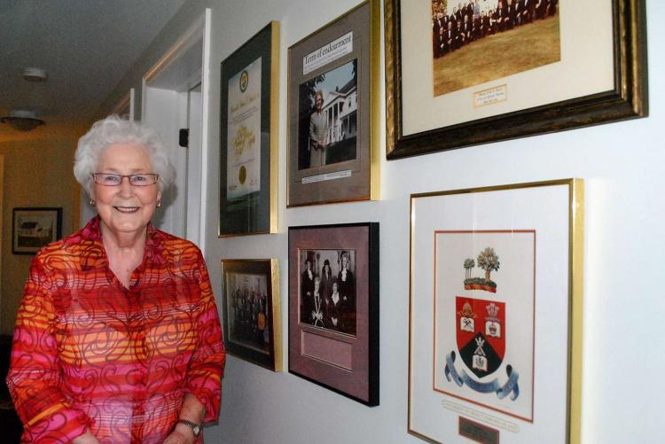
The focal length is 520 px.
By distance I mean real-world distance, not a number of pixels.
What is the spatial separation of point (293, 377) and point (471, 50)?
3.22ft

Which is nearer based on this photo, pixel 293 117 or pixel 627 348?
pixel 627 348

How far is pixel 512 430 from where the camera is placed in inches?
31.3

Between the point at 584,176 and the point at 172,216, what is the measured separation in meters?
2.37

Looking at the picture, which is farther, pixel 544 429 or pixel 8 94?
pixel 8 94

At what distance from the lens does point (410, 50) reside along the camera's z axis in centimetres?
101

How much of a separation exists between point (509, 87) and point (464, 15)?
0.56ft

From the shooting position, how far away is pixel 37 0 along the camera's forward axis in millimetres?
2371

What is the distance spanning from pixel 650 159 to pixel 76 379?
1343 millimetres

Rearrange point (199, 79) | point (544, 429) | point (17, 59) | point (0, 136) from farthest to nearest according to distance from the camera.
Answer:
1. point (0, 136)
2. point (17, 59)
3. point (199, 79)
4. point (544, 429)

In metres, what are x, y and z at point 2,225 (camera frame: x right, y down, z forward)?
(-3.83, 0.04, 6.03)

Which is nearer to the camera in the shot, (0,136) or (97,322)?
(97,322)

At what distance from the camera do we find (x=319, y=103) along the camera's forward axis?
4.24ft

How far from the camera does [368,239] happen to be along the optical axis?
1107 mm

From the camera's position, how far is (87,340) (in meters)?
1.34

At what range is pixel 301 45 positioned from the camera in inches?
54.6

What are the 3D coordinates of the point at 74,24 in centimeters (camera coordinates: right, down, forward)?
(-132, -101, 265)

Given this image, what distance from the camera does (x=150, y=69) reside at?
2.84 metres

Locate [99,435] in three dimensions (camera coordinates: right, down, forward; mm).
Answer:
(-597, 548, 1333)

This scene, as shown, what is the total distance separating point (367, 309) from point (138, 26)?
7.42 feet

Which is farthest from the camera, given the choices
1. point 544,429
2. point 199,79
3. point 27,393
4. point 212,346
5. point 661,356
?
point 199,79

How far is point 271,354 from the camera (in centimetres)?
152

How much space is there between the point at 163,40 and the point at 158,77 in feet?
0.62
